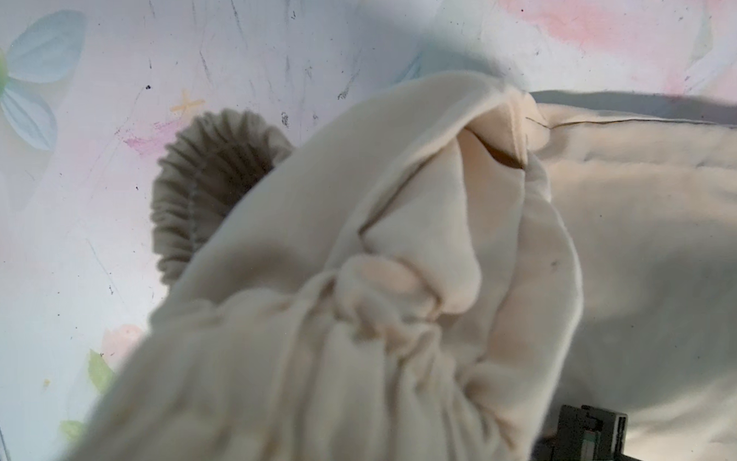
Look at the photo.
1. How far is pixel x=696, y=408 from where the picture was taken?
About 0.28 m from the camera.
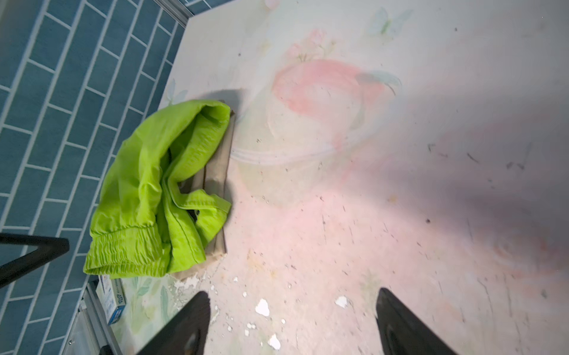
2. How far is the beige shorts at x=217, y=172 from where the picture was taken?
About 0.32 m from the camera.
